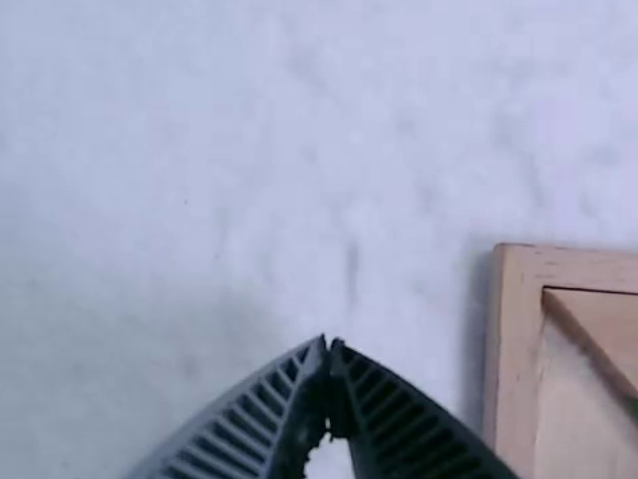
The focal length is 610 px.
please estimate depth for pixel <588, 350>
Maybe 0.139 m.

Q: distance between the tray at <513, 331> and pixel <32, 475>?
Straight line: 0.111 m.

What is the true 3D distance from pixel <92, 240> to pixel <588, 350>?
I get 0.118 m.

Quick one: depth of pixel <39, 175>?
The camera is 0.144 m from pixel <39, 175>.

